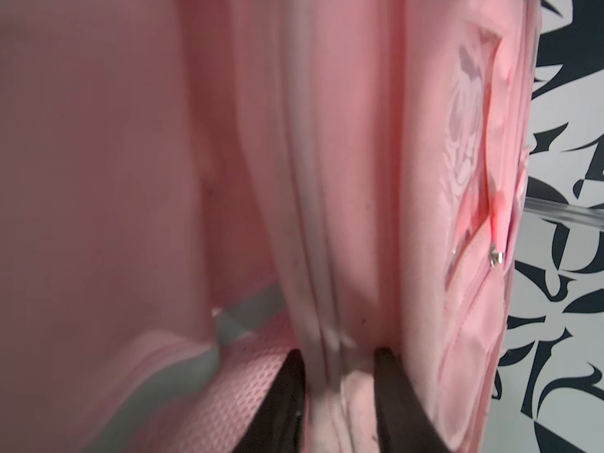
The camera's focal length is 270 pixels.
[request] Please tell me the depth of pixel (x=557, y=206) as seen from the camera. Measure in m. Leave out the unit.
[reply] 0.641
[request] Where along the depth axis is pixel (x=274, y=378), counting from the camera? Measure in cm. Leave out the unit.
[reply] 8.1
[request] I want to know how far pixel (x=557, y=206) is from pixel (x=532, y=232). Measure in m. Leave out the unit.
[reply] 0.086
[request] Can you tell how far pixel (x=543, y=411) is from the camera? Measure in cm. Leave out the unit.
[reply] 58.8
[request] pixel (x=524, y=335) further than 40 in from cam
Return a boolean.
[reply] false
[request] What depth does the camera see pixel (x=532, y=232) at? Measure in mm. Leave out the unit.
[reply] 680
